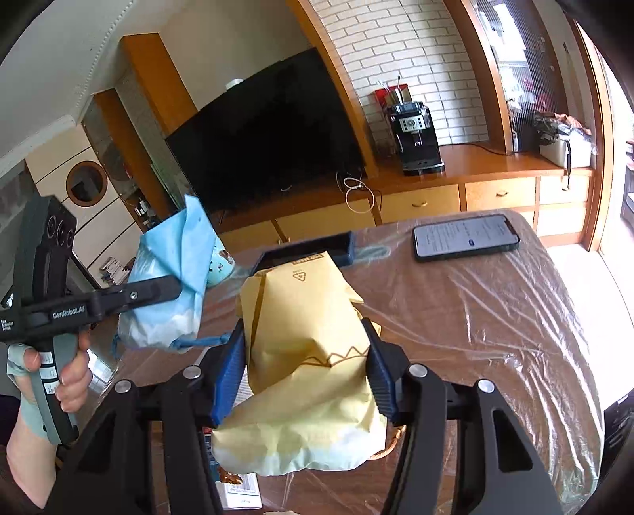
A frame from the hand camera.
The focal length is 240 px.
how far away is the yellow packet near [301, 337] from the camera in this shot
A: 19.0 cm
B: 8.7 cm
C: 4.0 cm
B
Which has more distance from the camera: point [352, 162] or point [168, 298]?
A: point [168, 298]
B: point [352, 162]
B
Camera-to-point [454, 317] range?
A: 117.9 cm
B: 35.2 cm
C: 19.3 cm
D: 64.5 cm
C
